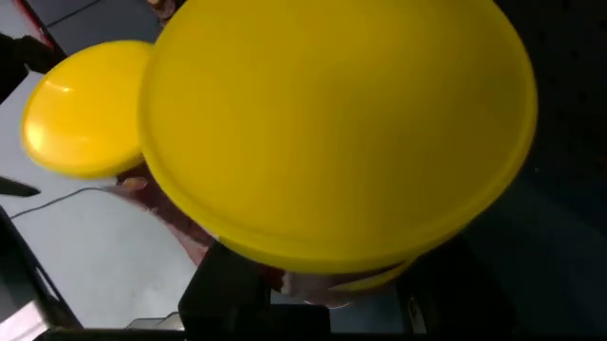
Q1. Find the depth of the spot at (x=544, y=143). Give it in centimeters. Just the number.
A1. 28.6

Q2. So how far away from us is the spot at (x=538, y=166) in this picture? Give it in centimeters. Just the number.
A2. 30.5

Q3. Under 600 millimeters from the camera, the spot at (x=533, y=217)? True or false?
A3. True

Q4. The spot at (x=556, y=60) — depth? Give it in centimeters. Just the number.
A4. 23.5

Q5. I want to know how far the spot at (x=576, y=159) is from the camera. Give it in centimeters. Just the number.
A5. 27.4

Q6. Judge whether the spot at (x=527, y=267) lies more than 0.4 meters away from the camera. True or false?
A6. False

